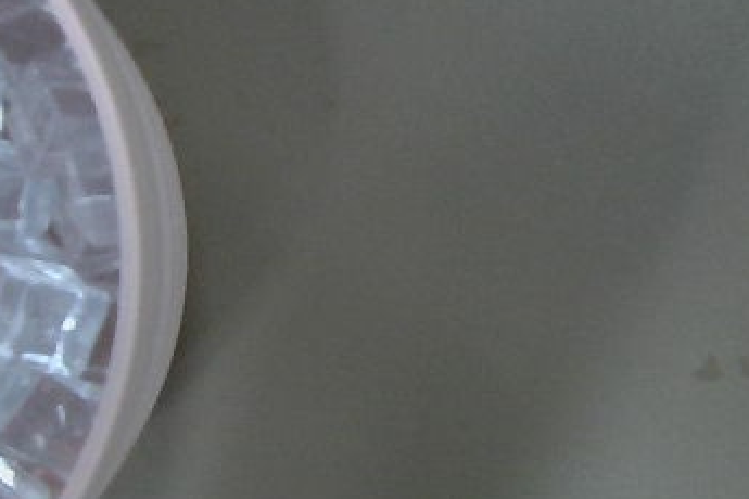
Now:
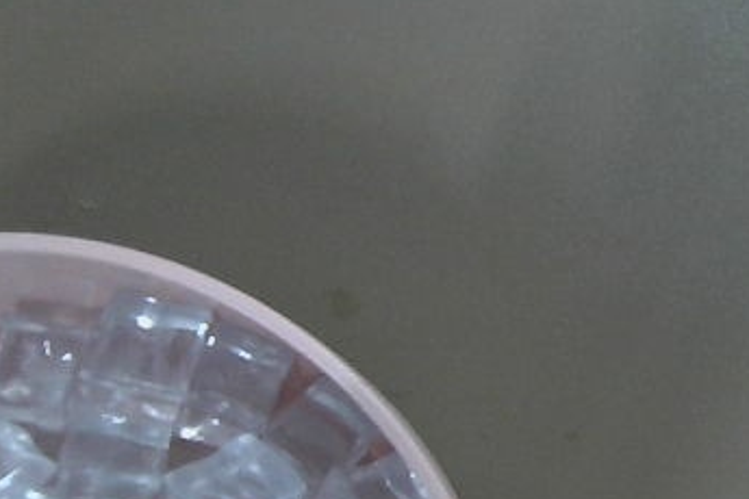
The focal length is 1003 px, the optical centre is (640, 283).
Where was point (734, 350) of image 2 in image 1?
[502, 32]
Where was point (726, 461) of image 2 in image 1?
[483, 143]
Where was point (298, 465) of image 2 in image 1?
[3, 59]
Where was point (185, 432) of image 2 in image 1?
out of view
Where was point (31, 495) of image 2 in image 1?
out of view
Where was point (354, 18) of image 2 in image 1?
out of view
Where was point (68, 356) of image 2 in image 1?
out of view
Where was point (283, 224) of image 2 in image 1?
out of view
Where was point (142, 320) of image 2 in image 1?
out of view
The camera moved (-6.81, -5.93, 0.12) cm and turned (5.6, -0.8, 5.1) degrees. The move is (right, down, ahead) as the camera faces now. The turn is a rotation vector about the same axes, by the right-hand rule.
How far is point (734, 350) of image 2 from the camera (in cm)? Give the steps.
In image 1: (502, 32)
Lens distortion: small
Without the rotation = (502, 32) rotated by (-5.6, 0.8, -5.1) degrees = (502, 147)
Disparity in x = 502 - 734 = -232 px
Pixels from centre = 502 - 640 = -138 px
Depth = (focal length · move right - pixels from centre · move ahead) / disparity = (1003 · (-6.81) - (-138) · 0.12) / (-232) = (-6830.43 - (-16.56)) / (-232) = -6813.87 / (-232) = 29.4 cm
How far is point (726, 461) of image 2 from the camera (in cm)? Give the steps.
In image 1: (483, 143)
Lens distortion: small
Without the rotation = (483, 143) rotated by (-5.6, 0.8, -5.1) degrees = (491, 256)
Disparity in x = 491 - 726 = -235 px
Pixels from centre = 491 - 640 = -149 px
Depth = (focal length · move right - pixels from centre · move ahead) / disparity = (1003 · (-6.81) - (-149) · 0.12) / (-235) = (-6830.43 - (-17.88)) / (-235) = -6812.55 / (-235) = 29.0 cm
